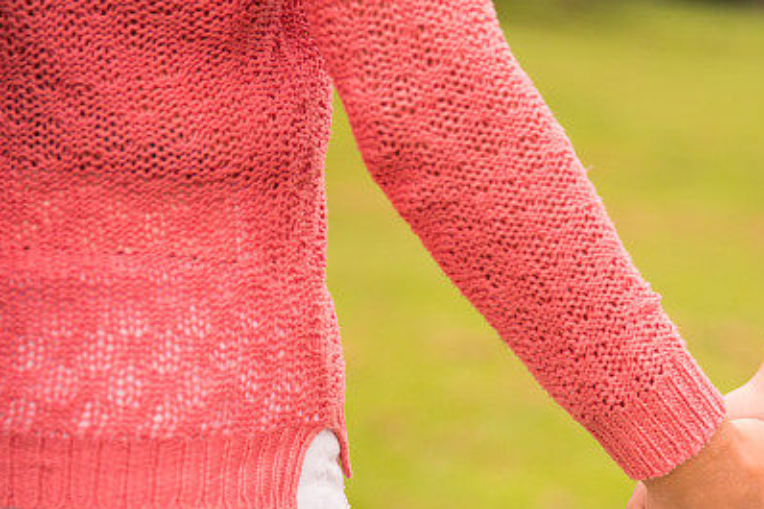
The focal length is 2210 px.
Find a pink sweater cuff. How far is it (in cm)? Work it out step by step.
Location: (661, 421)
Edge pixels: (613, 458), (713, 385)
Size in pixels = √((713 - 613)² + (458 - 385)²) = 124 px
True size ≈ 7.5 cm
Distance from the camera = focal length × true size / size in pixels = 2210 × 7.5 / 124 = 133.7 cm
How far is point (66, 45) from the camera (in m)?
1.20
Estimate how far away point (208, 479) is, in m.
1.22
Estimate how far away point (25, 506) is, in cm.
120.5
